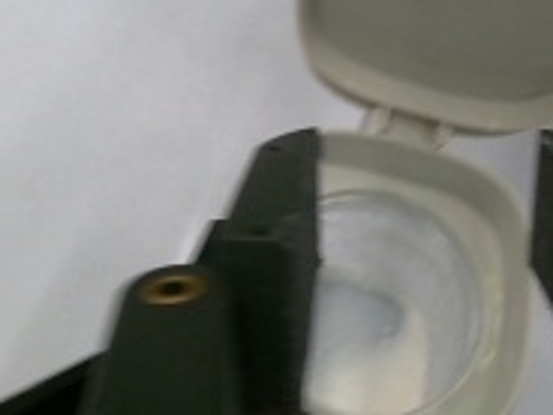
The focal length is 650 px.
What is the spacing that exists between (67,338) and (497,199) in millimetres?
162

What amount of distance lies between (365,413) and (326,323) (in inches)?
1.41

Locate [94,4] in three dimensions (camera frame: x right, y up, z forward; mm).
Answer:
(-82, 93, 307)

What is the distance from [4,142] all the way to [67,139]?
24mm

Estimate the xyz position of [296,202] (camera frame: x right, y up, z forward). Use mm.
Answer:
(3, 1, 86)

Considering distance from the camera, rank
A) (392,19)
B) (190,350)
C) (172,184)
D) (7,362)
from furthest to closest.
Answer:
1. (172,184)
2. (7,362)
3. (392,19)
4. (190,350)

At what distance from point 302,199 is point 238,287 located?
0.050ft

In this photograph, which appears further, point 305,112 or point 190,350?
point 305,112

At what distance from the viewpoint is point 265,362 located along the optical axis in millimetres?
82

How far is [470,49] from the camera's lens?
15.1 cm

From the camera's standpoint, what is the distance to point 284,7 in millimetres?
312

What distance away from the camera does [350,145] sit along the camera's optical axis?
0.173 m

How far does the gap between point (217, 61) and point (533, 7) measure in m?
0.185

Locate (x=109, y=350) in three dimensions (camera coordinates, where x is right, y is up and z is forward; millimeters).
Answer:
(-16, -14, 67)

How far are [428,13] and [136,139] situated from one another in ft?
0.538

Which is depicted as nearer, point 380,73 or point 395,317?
point 380,73

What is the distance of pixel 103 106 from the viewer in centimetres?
28.6

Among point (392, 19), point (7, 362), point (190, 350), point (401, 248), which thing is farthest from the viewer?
point (7, 362)

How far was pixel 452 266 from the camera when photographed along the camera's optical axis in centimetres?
17.8

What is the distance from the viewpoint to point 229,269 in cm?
8.0

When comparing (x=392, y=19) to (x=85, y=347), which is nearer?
(x=392, y=19)

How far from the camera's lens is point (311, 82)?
29.6 centimetres

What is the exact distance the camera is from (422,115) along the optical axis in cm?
17.0
